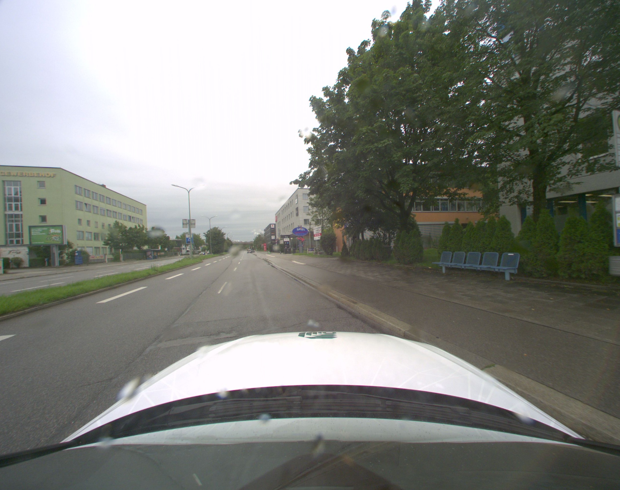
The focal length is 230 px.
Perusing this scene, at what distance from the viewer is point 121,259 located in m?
47.5

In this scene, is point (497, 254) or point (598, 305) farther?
point (497, 254)

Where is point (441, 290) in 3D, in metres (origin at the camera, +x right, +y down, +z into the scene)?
(3.40, 1.24, 6.19)

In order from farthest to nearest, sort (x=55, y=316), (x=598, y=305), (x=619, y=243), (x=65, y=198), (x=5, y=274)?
(x=65, y=198) → (x=5, y=274) → (x=55, y=316) → (x=619, y=243) → (x=598, y=305)

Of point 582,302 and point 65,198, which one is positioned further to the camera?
point 65,198

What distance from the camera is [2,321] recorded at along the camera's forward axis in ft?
17.9

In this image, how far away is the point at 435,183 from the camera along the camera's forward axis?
9.33 meters

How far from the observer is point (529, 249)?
6.24 m

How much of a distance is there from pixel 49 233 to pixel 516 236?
5065 cm

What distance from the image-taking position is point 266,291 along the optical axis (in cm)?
821

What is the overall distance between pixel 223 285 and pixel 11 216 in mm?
65322

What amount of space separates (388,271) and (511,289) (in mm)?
4922

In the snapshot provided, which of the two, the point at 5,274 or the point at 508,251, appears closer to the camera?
the point at 508,251

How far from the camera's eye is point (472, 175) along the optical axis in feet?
23.8

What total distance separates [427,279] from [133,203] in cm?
9355

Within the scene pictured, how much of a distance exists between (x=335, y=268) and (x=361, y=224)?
588 centimetres

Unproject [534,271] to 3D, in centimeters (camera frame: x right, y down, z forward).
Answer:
(591, 75, 622)

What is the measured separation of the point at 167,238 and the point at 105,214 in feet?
54.8

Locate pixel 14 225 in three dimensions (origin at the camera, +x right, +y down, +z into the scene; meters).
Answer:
(-58.69, -3.45, 45.46)

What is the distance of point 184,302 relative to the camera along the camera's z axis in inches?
274

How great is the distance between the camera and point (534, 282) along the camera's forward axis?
239 inches

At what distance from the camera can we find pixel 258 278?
12.2 meters

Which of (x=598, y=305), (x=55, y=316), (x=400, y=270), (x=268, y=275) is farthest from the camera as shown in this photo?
(x=268, y=275)
